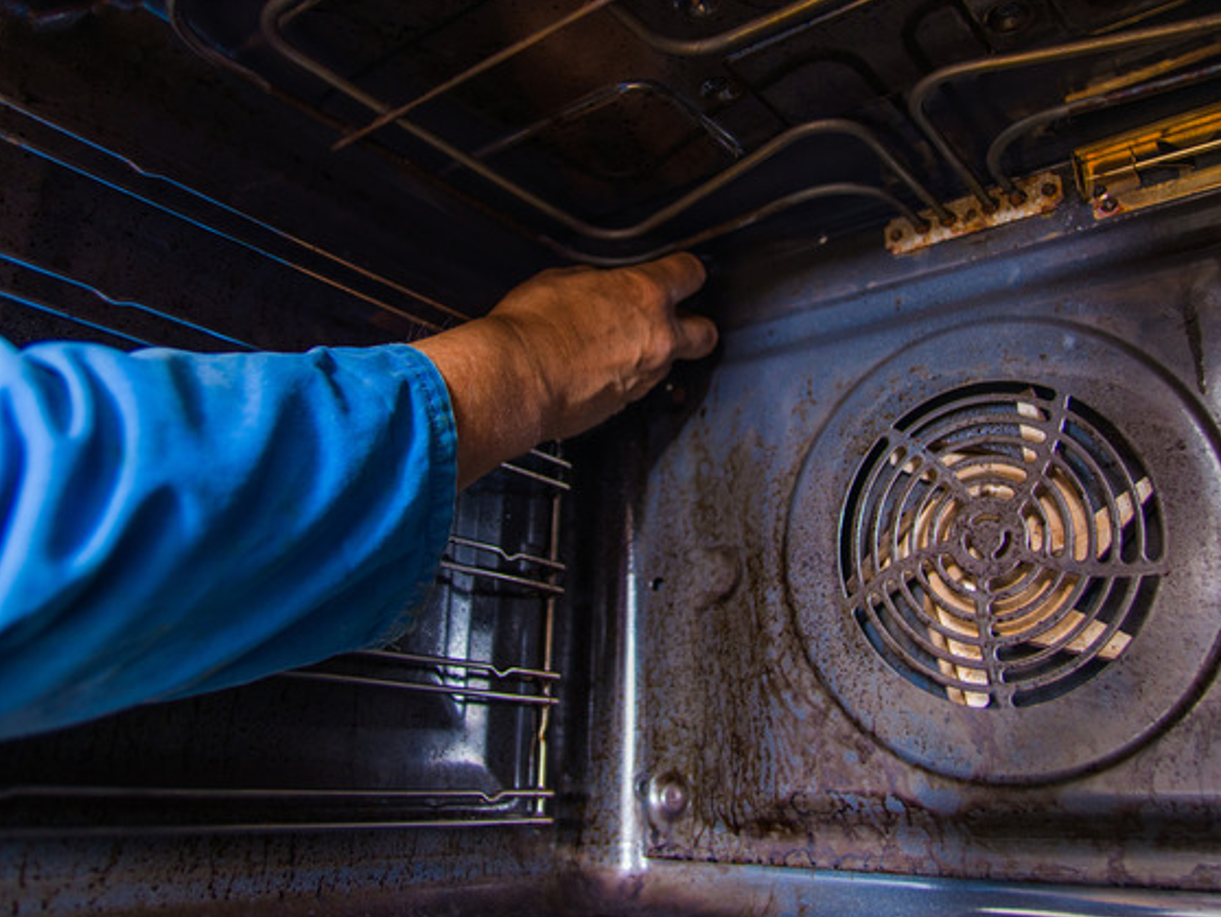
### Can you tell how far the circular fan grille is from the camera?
19.9 inches

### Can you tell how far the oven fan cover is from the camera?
19.7 inches

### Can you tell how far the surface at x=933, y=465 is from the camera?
21.1 inches

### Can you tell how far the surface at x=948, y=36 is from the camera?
19.5 inches

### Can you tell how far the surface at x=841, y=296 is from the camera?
23.7 inches

